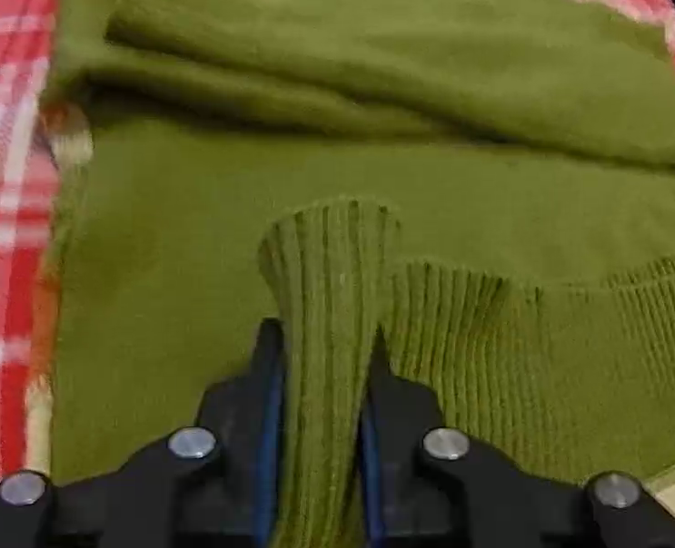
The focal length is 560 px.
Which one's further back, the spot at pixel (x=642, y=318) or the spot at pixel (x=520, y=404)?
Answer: the spot at pixel (x=642, y=318)
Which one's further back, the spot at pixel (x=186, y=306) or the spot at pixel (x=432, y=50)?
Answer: the spot at pixel (x=432, y=50)
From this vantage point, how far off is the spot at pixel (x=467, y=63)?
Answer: about 0.252 metres
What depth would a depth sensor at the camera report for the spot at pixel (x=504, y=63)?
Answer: about 0.265 metres
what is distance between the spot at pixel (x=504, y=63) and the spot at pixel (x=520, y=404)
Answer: about 0.181 metres
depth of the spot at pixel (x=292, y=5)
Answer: about 0.244 metres
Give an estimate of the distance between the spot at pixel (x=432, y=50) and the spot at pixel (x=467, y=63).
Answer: about 0.019 metres
